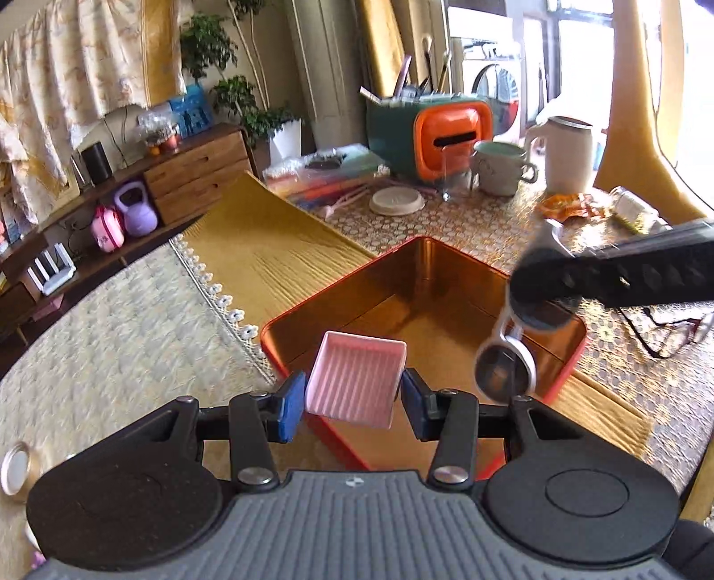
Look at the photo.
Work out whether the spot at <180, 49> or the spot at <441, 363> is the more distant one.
spot at <180, 49>
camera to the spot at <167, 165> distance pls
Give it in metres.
1.255
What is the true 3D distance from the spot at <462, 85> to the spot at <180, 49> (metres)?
1.437
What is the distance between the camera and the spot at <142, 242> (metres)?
1.329
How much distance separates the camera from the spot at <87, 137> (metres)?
1.135
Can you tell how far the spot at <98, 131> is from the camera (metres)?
1.177
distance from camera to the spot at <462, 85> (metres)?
1.444
